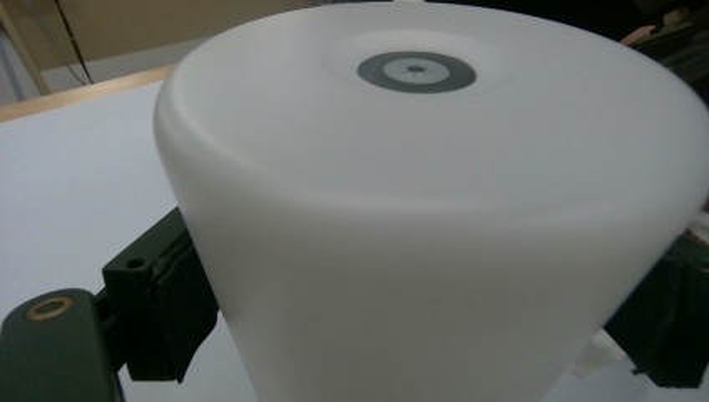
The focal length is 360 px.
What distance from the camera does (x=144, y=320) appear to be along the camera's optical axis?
0.067m

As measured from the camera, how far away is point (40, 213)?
0.232m

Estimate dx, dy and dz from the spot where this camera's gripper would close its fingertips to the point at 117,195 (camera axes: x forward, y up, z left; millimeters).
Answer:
(134, 6, 171)

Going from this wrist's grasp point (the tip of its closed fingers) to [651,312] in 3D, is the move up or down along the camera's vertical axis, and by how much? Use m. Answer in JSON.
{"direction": "down", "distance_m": 0.020}

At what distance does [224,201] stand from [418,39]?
4.7 cm

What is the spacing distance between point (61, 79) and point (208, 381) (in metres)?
1.603

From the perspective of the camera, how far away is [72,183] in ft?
0.837

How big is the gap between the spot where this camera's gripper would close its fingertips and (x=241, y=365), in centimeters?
10.8

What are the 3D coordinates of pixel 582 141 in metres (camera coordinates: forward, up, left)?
(0.046, 0.008, -0.029)

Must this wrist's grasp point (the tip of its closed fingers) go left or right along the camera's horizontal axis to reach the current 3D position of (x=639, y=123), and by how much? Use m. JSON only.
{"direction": "right", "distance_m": 0.029}

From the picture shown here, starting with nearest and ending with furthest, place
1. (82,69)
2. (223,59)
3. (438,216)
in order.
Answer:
(438,216), (223,59), (82,69)

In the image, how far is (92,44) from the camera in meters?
1.271

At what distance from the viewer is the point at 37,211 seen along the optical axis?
0.763 feet

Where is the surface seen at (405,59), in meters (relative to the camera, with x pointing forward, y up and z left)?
(0.062, 0.024, -0.009)

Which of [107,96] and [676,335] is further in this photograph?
[107,96]

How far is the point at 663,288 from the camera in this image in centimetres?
6.7

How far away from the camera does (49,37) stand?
3.992 feet

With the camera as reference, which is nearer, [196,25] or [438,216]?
[438,216]

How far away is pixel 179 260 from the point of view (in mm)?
69

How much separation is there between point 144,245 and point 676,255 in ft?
0.320

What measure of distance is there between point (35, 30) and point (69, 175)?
4.509 ft

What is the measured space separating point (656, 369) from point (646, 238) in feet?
0.166

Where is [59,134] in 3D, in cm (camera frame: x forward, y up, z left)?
(30.2, 5.6, 24.8)

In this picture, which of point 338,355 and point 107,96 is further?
point 107,96

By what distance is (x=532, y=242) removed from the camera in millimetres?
38

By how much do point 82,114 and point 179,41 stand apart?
1297mm

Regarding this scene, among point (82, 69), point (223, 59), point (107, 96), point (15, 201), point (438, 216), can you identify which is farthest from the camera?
point (82, 69)
